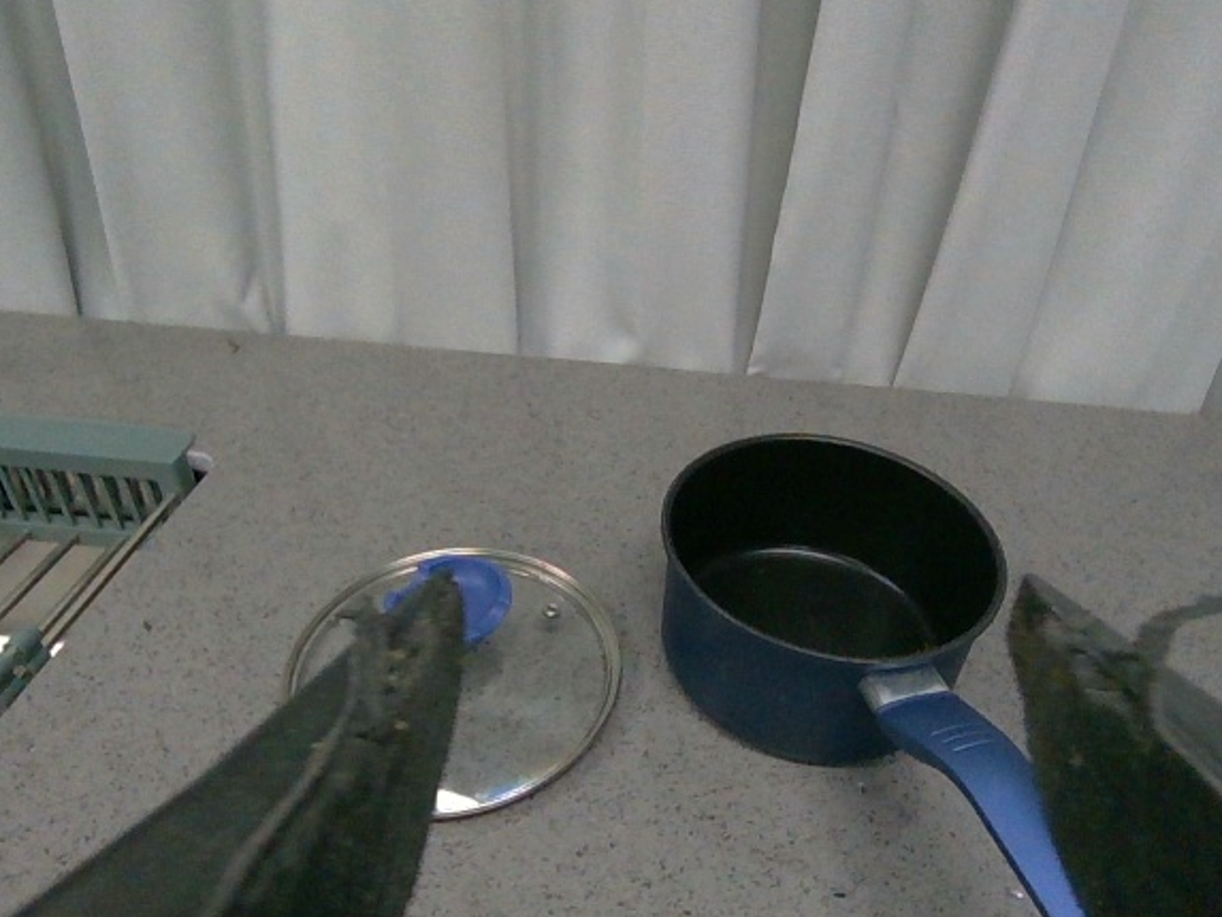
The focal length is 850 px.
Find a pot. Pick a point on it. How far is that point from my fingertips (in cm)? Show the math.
Where the fingertips would meet: at (736, 599), depth: about 10.2 cm
Pot: at (837, 581), depth: about 51.1 cm
Ahead = object depth - fingertip depth = 51.1 - 10.2 = 40.9 cm
Right of the fingertips: about 10.2 cm
Down from the fingertips: about 6.4 cm
Distance = sqrt(ahead^2 + right^2 + down^2) = sqrt(40.9^2 + 10.2^2 + 6.4^2) = 42.6 cm
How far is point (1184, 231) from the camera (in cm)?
63.1
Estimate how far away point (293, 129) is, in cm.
63.8
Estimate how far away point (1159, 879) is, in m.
0.074
